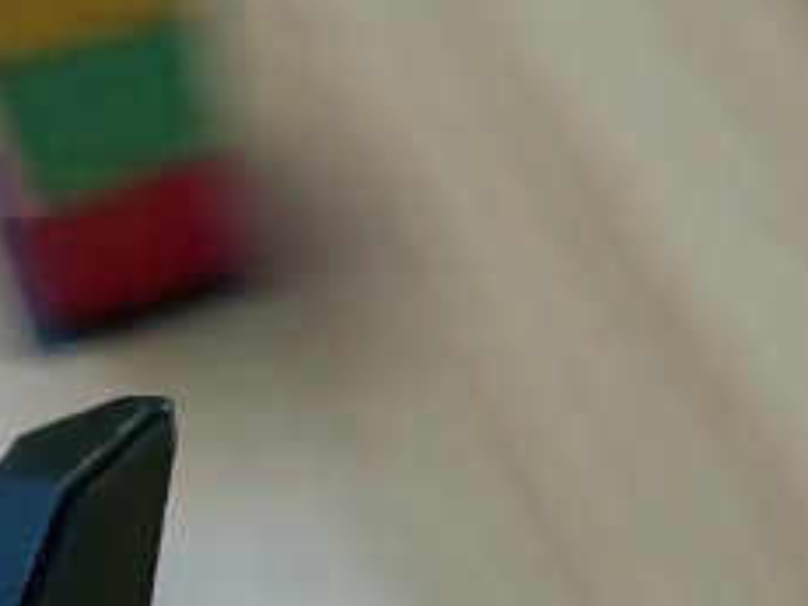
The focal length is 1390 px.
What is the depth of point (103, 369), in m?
0.27
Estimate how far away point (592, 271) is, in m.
0.28
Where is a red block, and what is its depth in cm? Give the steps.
Pixel: (155, 243)
Edge pixels: (12, 253), (236, 197)
Apparent size = √((236 - 12)² + (253 - 197)²) = 231 px
Real size ≈ 4.1 cm
Distance = focal length × real size / apparent size = 1390 × 4.1 / 231 = 24.7 cm
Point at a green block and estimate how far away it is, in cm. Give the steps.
Pixel: (99, 113)
Edge pixels: (11, 139), (197, 92)
Apparent size = √((197 - 11)² + (139 - 92)²) = 192 px
Real size ≈ 3.1 cm
Distance = focal length × real size / apparent size = 1390 × 3.1 / 192 = 22.4 cm
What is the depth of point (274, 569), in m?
0.25
